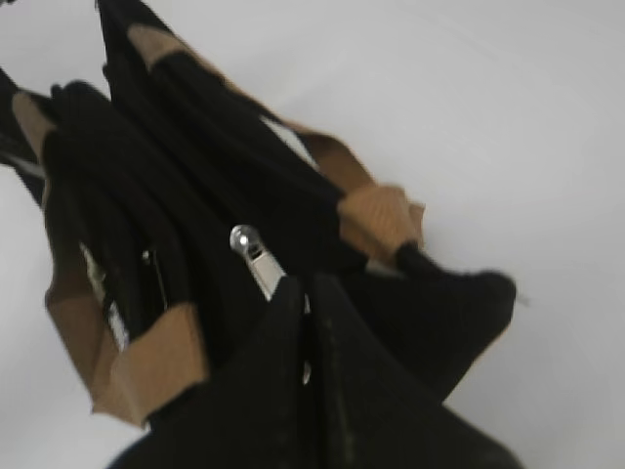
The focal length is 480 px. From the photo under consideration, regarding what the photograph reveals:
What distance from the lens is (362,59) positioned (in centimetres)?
41.5

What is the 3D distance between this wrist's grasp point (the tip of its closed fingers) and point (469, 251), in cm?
23.8

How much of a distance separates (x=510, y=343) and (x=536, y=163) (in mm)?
137

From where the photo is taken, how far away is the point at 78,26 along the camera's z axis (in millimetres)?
452

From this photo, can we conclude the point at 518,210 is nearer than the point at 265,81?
Yes

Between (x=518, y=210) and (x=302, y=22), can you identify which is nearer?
(x=518, y=210)

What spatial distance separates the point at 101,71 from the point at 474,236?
13.51 inches

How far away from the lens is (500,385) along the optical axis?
294 millimetres

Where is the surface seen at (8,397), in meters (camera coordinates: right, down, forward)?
(-0.200, 0.118, 0.314)

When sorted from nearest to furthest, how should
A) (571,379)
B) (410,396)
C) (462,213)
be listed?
(410,396), (571,379), (462,213)

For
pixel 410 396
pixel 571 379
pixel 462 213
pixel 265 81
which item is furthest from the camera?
pixel 265 81

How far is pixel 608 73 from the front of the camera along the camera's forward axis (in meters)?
0.390

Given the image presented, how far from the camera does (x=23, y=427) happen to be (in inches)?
12.06

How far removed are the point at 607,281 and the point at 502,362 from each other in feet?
0.299

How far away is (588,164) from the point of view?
354 millimetres

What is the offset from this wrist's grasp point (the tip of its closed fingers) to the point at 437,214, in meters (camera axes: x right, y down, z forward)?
(0.089, -0.027, 0.224)

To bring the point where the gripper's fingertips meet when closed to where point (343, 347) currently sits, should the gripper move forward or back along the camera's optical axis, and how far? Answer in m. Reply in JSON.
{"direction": "back", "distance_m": 0.036}

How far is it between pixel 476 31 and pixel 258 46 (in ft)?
0.627

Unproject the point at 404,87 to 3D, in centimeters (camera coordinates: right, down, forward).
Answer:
(7.5, -10.7, 39.8)

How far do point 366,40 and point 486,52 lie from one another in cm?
10.2

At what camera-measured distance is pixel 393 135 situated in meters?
0.378

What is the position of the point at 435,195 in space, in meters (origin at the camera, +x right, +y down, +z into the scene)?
(0.088, -0.015, 0.352)

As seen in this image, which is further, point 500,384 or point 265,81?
point 265,81

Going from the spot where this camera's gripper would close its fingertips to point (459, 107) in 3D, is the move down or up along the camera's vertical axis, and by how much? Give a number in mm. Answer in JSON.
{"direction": "up", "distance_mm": 113}

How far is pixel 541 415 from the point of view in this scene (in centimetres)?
28.5

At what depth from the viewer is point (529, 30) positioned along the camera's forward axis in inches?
16.38

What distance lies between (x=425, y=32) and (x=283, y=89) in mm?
136
